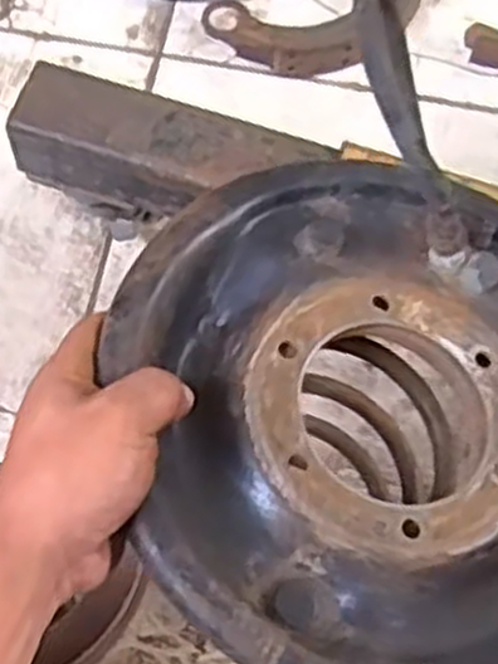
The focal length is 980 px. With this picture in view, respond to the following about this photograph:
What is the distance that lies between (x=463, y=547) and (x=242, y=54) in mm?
575

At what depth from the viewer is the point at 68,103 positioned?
27.02 inches

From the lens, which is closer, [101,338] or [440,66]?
[101,338]

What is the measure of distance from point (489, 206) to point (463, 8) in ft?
1.56

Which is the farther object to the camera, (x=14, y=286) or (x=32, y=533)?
(x=14, y=286)

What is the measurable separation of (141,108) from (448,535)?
0.39 metres

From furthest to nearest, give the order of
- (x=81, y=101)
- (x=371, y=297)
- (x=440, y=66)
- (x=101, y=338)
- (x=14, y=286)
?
(x=440, y=66) → (x=14, y=286) → (x=81, y=101) → (x=371, y=297) → (x=101, y=338)

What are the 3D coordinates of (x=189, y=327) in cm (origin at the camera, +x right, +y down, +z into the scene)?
(-2.9, -0.2, 47.5)

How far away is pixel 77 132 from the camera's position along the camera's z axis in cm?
67.1

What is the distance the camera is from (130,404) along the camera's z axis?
15.46 inches

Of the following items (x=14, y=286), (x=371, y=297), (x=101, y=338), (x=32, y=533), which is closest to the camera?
(x=32, y=533)

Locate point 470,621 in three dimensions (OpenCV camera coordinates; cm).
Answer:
(9.6, 12.6, 42.9)

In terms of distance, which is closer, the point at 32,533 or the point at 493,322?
the point at 32,533

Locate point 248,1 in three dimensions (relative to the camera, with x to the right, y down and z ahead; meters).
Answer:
(-0.001, -0.303, 0.917)

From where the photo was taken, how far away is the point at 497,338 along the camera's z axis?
494 millimetres

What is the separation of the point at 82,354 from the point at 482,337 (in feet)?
0.65

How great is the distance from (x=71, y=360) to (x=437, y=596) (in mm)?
191

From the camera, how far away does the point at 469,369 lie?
1.571ft

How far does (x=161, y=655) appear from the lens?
2.300 feet

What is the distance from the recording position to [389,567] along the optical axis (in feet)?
1.40

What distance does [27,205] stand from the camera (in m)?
0.84

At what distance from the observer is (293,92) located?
88.4 cm

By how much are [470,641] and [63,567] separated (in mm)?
178
